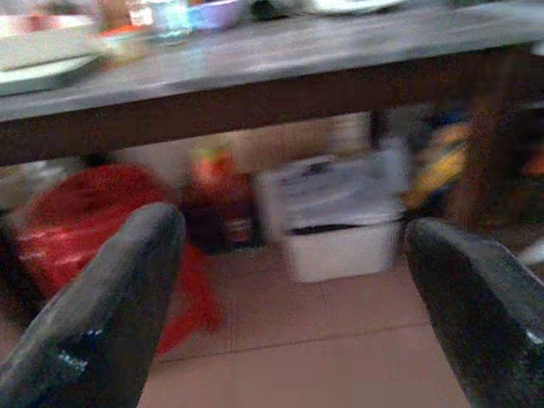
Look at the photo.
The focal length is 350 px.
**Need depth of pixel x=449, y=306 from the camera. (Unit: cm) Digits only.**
8.0

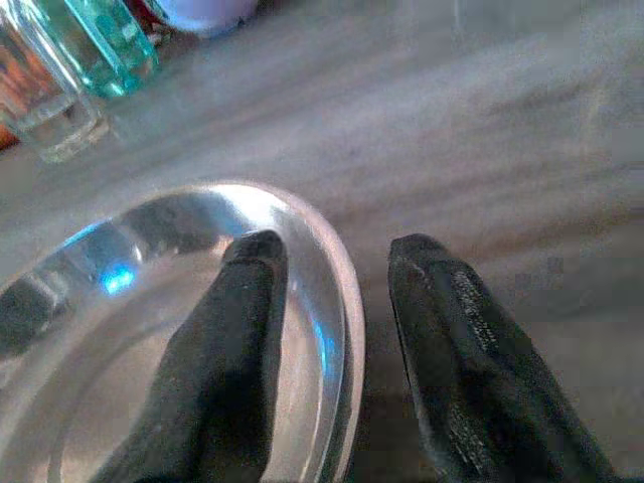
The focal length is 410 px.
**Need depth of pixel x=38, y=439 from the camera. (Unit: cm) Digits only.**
15.7

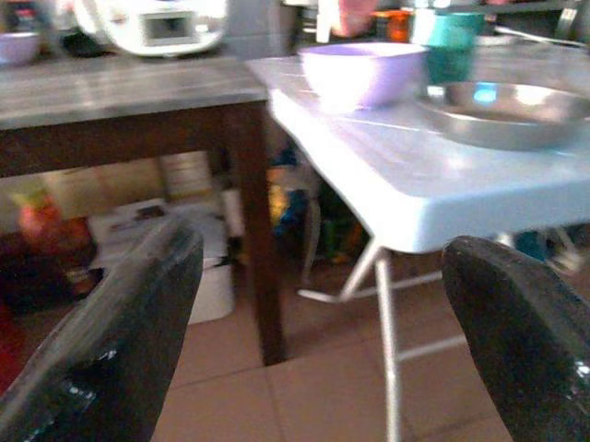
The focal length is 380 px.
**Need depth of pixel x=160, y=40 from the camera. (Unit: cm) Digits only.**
83.4

